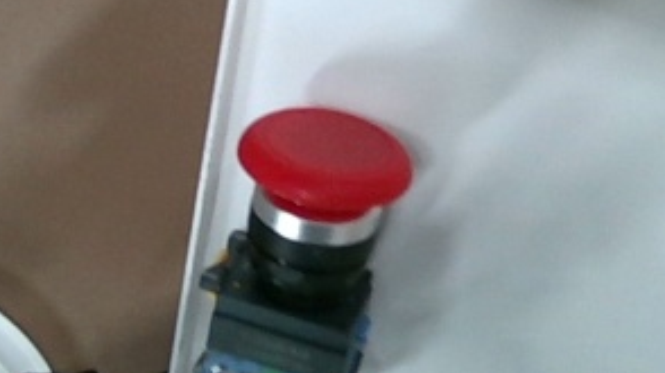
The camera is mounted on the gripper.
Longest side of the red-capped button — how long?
~1.6 inches
